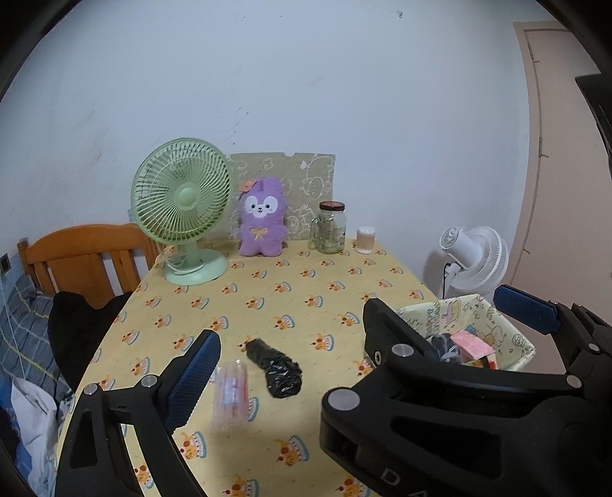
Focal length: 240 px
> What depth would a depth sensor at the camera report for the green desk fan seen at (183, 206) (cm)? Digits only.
38.5
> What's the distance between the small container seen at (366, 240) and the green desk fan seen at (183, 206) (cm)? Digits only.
49.5
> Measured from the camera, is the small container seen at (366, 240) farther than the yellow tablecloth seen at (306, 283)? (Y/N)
Y
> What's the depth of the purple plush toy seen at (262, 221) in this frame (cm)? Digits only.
60.9
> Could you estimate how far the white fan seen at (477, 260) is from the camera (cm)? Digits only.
68.7
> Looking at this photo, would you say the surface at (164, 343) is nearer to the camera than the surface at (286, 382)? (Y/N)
N
